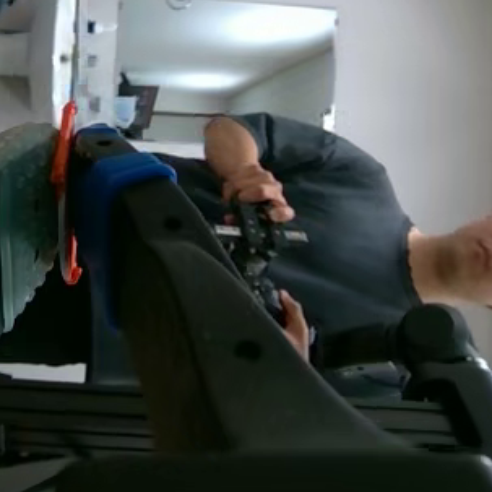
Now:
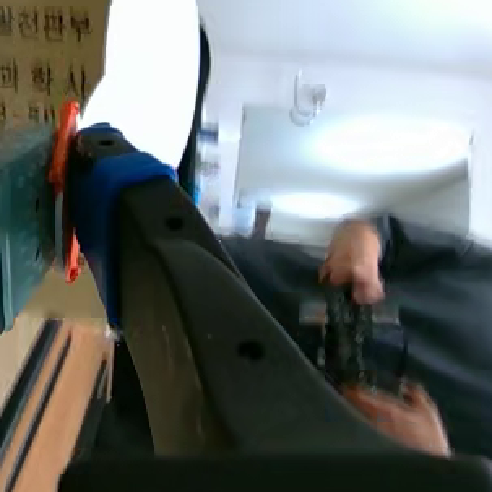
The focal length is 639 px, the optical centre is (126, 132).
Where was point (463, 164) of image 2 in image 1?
[330, 38]
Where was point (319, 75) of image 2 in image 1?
out of view
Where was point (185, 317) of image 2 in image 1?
on the gripper
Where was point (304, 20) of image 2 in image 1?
out of view
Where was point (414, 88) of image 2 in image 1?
out of view
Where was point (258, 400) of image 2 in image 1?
on the gripper
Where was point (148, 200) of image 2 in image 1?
on the gripper
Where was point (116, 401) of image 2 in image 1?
out of view
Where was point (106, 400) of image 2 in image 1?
out of view
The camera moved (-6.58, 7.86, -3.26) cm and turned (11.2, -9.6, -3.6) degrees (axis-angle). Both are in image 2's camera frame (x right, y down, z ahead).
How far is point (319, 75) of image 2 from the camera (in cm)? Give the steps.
Same point in image 1: out of view, so can't triangulate
Estimated depth ≈ 286.1 cm
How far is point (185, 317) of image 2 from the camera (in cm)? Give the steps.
Same point in image 1: it moves with the camera, so can't triangulate
Estimated depth ≈ 7.0 cm
